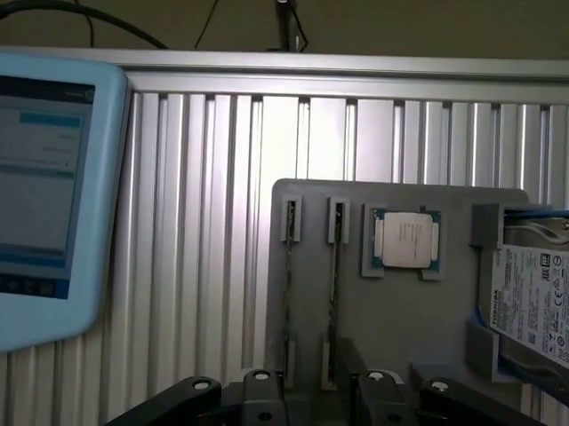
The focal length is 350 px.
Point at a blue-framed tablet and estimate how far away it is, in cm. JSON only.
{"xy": [44, 177], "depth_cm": 26.5}
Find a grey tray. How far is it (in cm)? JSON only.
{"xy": [401, 319], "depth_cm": 28.1}
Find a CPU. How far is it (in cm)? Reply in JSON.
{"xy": [406, 240], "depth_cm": 26.8}
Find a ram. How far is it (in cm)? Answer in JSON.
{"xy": [335, 283], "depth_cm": 27.7}
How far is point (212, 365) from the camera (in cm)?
29.0
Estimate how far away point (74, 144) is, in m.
0.265
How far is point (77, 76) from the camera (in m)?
0.263
